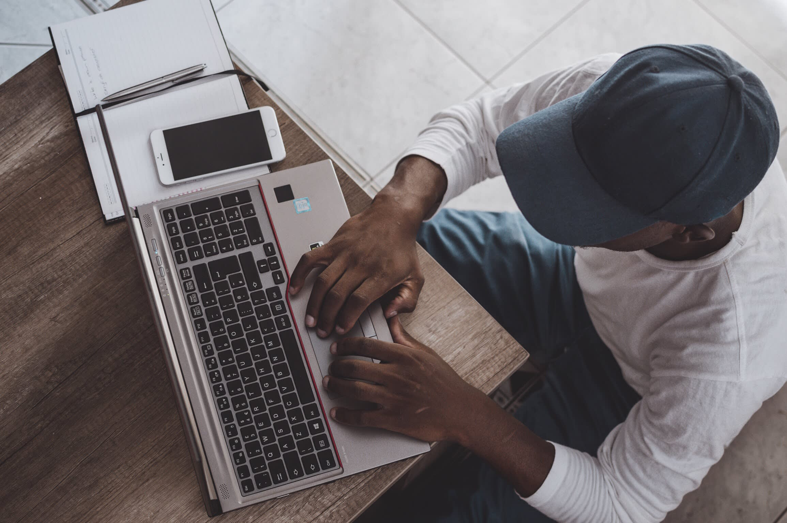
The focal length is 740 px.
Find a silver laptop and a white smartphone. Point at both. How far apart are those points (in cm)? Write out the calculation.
Silver laptop: pixel (254, 336), depth ≈ 85.2 cm
White smartphone: pixel (216, 146), depth ≈ 93.0 cm
Difference in the image plane ≈ 23.7 cm
Depth difference = 93.0 - 85.2 = 7.8 cm
Distance = √(difference in the image plane² + depth difference²) = √(23.7² + 7.8²) = 25.0 cm
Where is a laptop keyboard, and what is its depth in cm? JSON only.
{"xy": [249, 339], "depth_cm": 85.1}
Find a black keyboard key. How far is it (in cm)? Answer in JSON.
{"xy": [297, 366], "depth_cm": 84.6}
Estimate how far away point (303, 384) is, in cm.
84.1
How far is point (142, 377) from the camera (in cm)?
86.6
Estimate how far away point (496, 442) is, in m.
0.92
